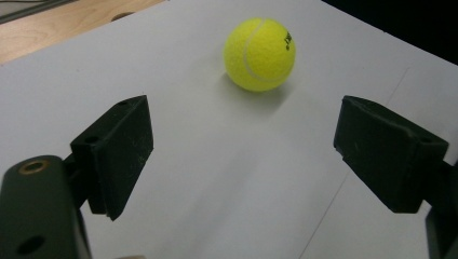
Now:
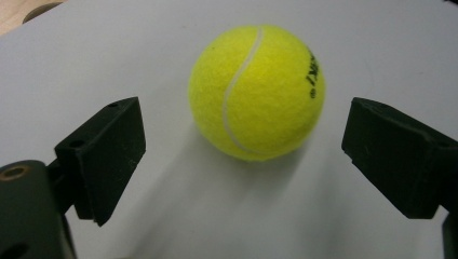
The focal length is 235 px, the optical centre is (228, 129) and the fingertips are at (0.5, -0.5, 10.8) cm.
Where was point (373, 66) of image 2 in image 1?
[333, 61]
